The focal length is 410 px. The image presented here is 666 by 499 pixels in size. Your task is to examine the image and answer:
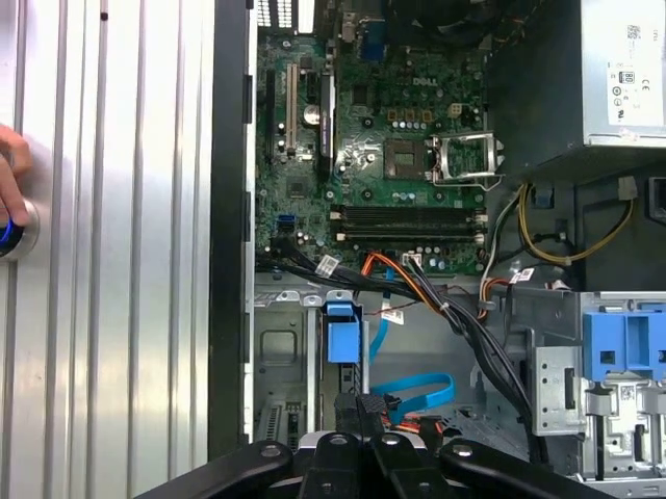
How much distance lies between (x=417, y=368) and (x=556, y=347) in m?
0.179

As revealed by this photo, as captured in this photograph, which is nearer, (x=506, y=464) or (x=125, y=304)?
(x=506, y=464)

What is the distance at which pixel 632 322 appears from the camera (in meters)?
0.281

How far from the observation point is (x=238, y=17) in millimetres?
261

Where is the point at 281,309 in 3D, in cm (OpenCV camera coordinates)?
(-5.0, 5.6, 42.4)

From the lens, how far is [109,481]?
16.13 inches

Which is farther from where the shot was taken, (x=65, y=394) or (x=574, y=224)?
(x=574, y=224)

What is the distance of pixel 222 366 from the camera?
0.252 metres

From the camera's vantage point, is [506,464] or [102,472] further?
[102,472]

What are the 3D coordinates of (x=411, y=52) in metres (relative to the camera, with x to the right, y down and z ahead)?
(0.085, -0.212, 0.431)

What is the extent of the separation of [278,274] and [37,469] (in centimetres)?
30.6

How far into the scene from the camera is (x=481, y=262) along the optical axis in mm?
429

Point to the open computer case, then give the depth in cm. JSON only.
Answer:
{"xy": [231, 261], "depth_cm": 25.4}

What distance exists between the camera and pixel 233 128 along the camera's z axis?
25.8cm

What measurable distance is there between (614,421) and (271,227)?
32.1 cm

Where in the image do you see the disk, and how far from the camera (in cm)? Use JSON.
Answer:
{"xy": [342, 337], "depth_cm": 27.4}

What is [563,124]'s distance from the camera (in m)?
0.315

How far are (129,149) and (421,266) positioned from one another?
0.325 metres

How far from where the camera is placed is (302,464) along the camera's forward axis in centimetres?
11.0
